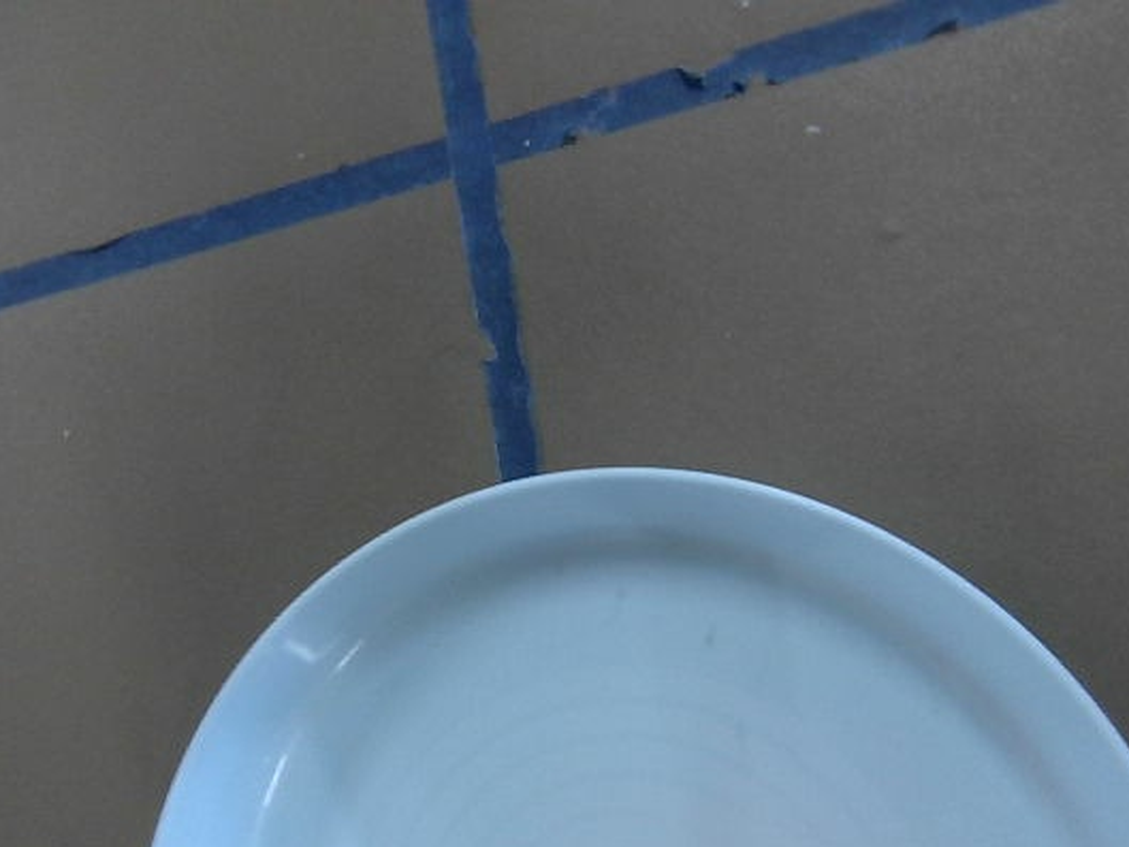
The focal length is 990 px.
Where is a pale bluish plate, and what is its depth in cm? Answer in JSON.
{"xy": [590, 683], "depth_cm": 19.2}
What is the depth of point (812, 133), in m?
0.197
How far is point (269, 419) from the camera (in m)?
0.222
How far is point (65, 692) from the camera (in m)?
0.227
